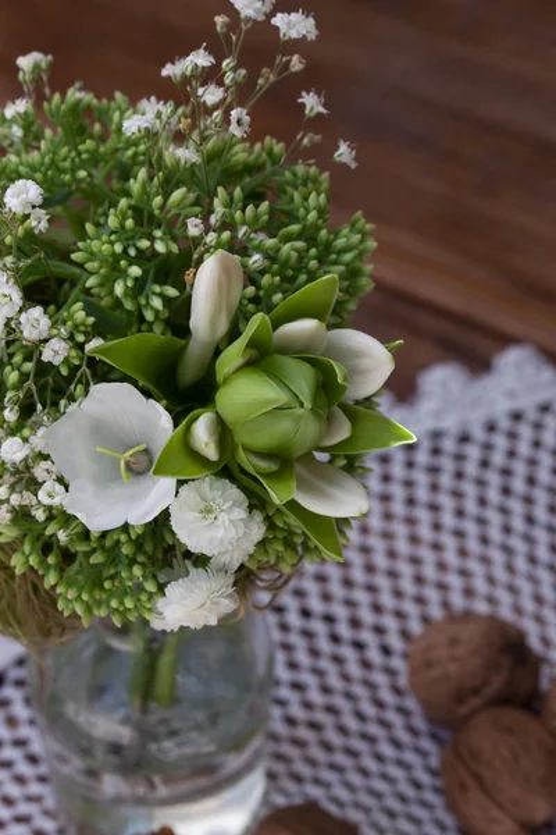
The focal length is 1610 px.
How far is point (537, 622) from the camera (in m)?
0.605
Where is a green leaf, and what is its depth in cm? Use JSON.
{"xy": [146, 361], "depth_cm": 36.9}
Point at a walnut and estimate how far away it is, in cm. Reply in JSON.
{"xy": [471, 667], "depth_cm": 53.6}
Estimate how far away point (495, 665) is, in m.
0.538
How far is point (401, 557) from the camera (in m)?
0.617
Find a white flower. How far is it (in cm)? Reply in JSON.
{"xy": [113, 457], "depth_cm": 38.0}
